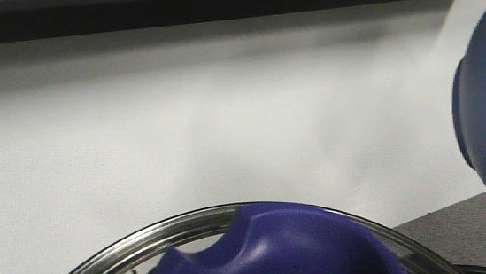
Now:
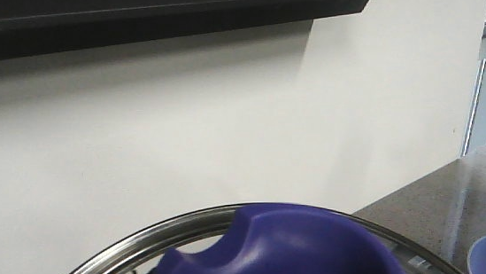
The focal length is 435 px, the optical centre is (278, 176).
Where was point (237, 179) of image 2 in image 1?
[355, 154]
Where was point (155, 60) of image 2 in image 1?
[298, 33]
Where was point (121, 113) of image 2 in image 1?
[264, 82]
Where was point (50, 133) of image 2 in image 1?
[206, 96]
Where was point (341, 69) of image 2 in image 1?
hidden
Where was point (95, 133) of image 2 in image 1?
[240, 99]
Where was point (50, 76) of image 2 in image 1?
[211, 44]
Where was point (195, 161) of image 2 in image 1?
[319, 133]
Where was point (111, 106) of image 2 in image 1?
[256, 75]
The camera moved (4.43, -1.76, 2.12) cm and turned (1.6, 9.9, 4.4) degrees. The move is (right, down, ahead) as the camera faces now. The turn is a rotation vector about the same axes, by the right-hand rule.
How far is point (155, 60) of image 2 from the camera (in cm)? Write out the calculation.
Match in image 1: (298, 33)
Lens distortion: small
With the camera's turn undone = (298, 33) rotated by (-1.6, -9.9, -4.4) degrees = (212, 47)
Parallax in x = 212 - 155 = 57 px
Pixels from centre = 212 - 278 = -66 px
Depth = (focal length * move right - pixels from centre * move ahead) / parallax = (435 * 4.43 - (-66) * 2.12) / 57 = (1927.05 - (-139.92)) / 57 = 2066.97 / 57 = 36.3 cm
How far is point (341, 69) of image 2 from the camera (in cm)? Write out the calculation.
Match in image 1: hidden, so can't triangulate
Depth ≈ 52.7 cm
